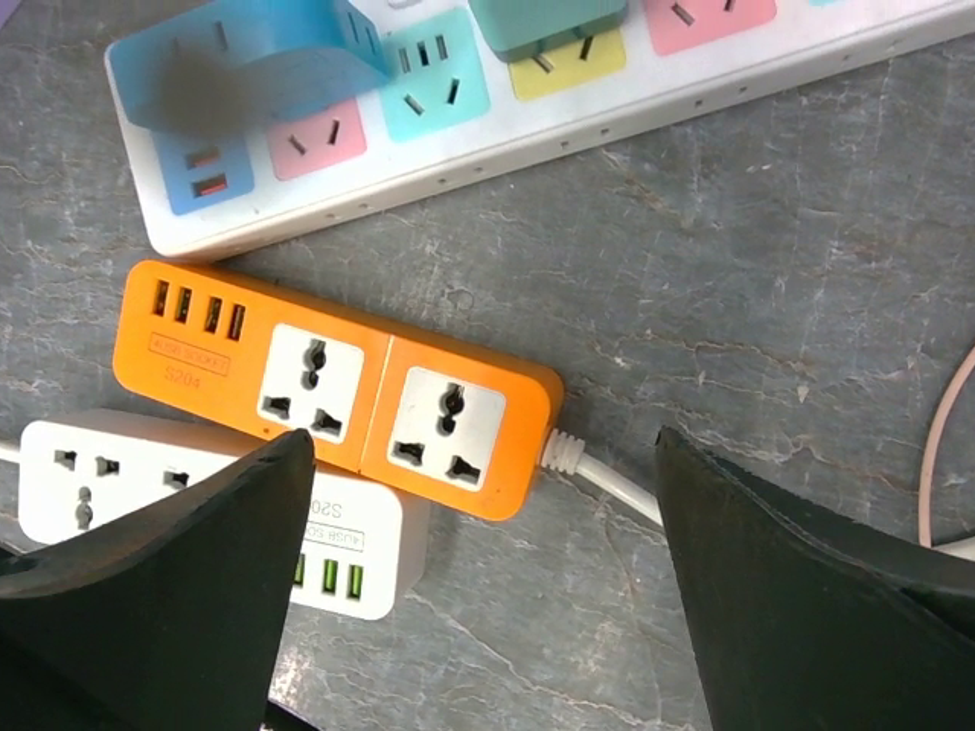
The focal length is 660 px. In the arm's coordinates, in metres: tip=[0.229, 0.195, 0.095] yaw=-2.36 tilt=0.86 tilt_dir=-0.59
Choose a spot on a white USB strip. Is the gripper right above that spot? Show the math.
White USB strip: pixel (130, 485)
Going straight down, the gripper lands at: (528, 413)
Gap right in the picture ≈ -0.150 m
Gap up in the picture ≈ -0.030 m
Picture right, in the arm's axes = (cos(yaw), sin(yaw)) = (cos(-2.36), sin(-2.36)) = (-0.710, -0.704)
Picture up, in the arm's axes = (-sin(yaw), cos(yaw)) = (0.704, -0.710)
Move = gap right · picture right + gap up · picture up = -0.150 · (-0.710, -0.704) + (-0.030) · (0.704, -0.710) = (0.085, 0.127) m
Target = tip + move = (0.229, 0.195) + (0.085, 0.127) = (0.314, 0.322) m
Distance to move = √(0.085² + 0.127²) = 0.153 m
Lined up (within 0.02 m)? 0.153 ≥ 0.02, so no
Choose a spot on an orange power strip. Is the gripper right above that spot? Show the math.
Orange power strip: pixel (334, 381)
Going straight down, the gripper lands at: (528, 413)
Gap right in the picture ≈ -0.066 m
Gap up in the picture ≈ 0.009 m
Picture right, in the arm's axes = (cos(yaw), sin(yaw)) = (cos(-2.36), sin(-2.36)) = (-0.710, -0.704)
Picture up, in the arm's axes = (-sin(yaw), cos(yaw)) = (0.704, -0.710)
Move = gap right · picture right + gap up · picture up = -0.066 · (-0.710, -0.704) + 0.009 · (0.704, -0.710) = (0.053, 0.040) m
Target = tip + move = (0.229, 0.195) + (0.053, 0.040) = (0.282, 0.235) m
Distance to move = √(0.053² + 0.040²) = 0.066 m
Lined up (within 0.02 m)? 0.066 ≥ 0.02, so no
